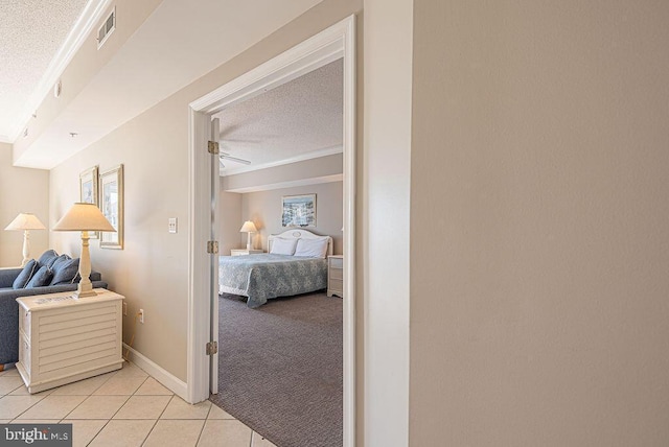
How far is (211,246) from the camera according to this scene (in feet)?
7.52

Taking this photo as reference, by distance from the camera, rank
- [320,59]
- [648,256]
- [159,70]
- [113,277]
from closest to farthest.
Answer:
[648,256] → [320,59] → [159,70] → [113,277]

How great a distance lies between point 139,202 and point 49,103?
163 centimetres

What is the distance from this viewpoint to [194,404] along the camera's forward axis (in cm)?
222

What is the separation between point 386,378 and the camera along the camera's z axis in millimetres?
767

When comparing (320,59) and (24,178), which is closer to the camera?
(320,59)

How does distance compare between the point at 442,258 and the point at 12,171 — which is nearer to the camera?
the point at 442,258

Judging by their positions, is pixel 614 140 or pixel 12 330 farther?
pixel 12 330

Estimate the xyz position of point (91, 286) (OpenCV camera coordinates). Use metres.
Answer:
(-2.09, 0.54, 2.81)

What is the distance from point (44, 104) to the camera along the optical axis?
3559mm

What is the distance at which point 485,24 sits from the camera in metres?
0.62

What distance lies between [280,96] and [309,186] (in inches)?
145

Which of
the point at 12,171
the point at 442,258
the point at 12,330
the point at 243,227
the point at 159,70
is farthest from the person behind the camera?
the point at 243,227

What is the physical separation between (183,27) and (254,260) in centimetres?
422

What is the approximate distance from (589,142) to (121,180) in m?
3.59

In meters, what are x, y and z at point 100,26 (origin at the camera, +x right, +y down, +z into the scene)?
(-1.58, -1.33, 2.21)

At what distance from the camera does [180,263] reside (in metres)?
2.39

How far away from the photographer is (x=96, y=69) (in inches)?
87.4

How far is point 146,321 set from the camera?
109 inches

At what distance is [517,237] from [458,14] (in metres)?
0.46

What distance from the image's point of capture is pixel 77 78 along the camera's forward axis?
8.45 feet

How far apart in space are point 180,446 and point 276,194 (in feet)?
20.1

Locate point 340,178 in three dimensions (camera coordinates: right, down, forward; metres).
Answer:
(0.11, -0.83, 5.98)
